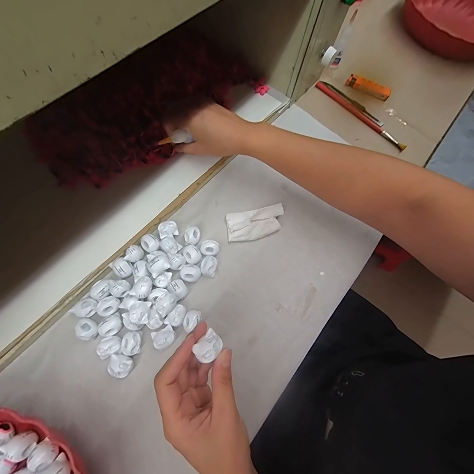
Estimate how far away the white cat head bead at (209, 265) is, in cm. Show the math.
Opposite edges: (208, 255), (208, 276)
True size ≈ 2.7 cm
Size in the image = 276 − 255 = 21 px
Focal length ≈ 240 px
Depth = focal length × true size ÷ size in the image = 240 × 2.7 ÷ 21 = 30.9 cm
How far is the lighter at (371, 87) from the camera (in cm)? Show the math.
Opposite edges: (347, 78), (389, 96)
True size ≈ 8.5 cm
Size in the image = √((389 − 347)² + (96 − 78)²) = 46 px
Depth = focal length × true size ÷ size in the image = 240 × 8.5 ÷ 46 = 44.3 cm
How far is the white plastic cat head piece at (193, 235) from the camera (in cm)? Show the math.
Opposite edges: (193, 226), (193, 245)
True size ≈ 2.5 cm
Size in the image = 245 − 226 = 19 px
Depth = focal length × true size ÷ size in the image = 240 × 2.5 ÷ 19 = 31.6 cm
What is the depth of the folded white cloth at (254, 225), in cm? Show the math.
Opposite edges: (226, 224), (283, 212)
True size ≈ 8.3 cm
Size in the image = √((283 − 226)² + (224 − 212)²) = 58 px
Depth = focal length × true size ÷ size in the image = 240 × 8.3 ÷ 58 = 34.3 cm
